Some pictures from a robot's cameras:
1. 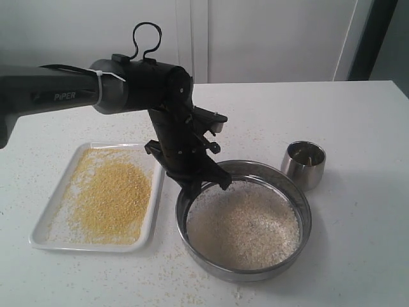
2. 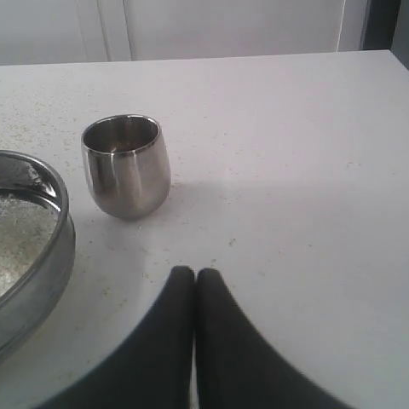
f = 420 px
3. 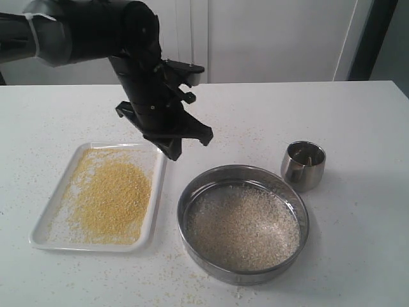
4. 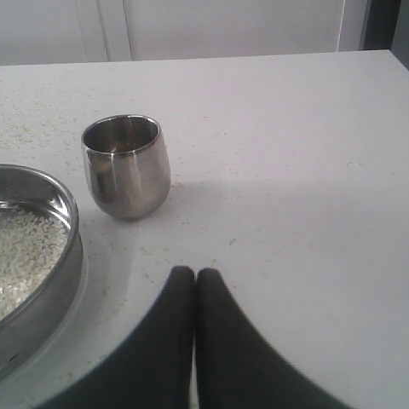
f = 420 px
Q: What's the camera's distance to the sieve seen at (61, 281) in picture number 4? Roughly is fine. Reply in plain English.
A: About 0.29 m.
